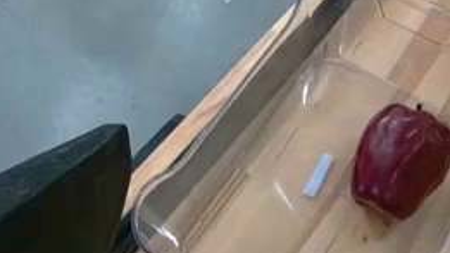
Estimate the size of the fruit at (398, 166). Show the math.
Actual size ≈ 7.4 cm
Opposite edges: (376, 211), (425, 112)
Apparent size = sqrt((425 - 376)^2 + (211 - 112)^2) = 110 px
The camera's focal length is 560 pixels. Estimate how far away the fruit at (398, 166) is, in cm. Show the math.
Depth = focal length * actual size / apparent size = 560 * 7.4 / 110 = 37.7 cm
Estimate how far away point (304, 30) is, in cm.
50.5
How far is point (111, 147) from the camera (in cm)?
9.7
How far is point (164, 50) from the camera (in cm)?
154.7
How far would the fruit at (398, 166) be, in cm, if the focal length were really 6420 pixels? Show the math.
Depth = focal length * actual size / apparent size = 6420 * 7.4 / 110 = 431.9 cm
